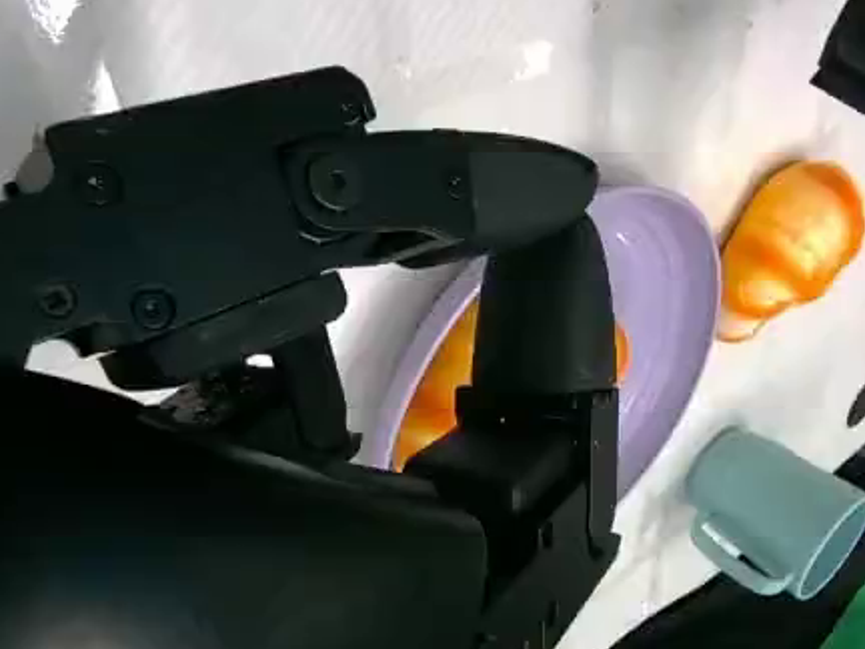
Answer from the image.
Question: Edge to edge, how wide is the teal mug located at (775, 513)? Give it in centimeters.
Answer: I'd put it at 11.3 cm.

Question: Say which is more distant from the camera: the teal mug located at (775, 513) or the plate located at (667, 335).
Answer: That would be the teal mug.

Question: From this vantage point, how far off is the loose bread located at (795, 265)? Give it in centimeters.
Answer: The camera is 39.3 cm from the loose bread located at (795, 265).

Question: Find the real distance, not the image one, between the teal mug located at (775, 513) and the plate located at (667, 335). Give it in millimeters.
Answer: The distance is about 159 mm.

